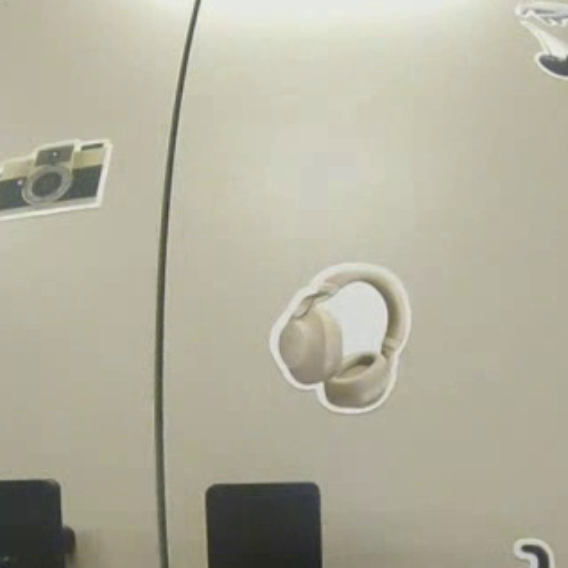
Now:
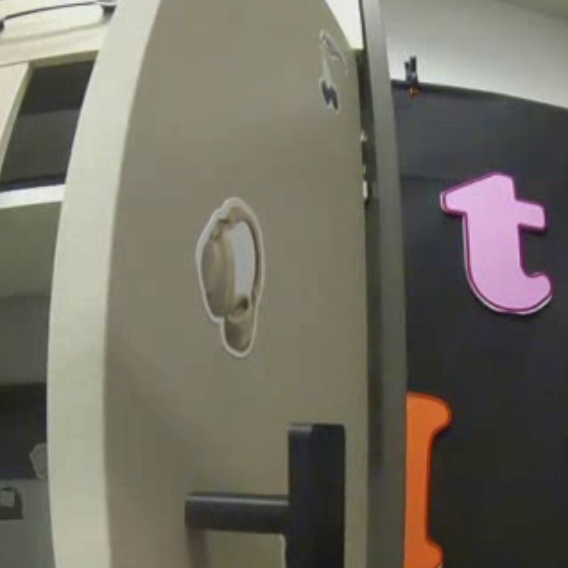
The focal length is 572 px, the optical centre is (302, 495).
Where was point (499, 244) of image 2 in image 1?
out of view
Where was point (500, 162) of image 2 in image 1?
out of view
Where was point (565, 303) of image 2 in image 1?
out of view
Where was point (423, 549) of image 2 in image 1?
out of view
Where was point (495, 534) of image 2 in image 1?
out of view
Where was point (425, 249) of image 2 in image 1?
out of view
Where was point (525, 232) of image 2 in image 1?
out of view
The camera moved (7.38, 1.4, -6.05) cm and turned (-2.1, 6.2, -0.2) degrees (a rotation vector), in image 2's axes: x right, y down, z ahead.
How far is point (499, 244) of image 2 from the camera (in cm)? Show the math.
In image 1: out of view, so can't triangulate
Estimated depth: about 73.6 cm
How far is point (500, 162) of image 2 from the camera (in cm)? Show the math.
In image 1: out of view, so can't triangulate
Estimated depth: about 73.2 cm
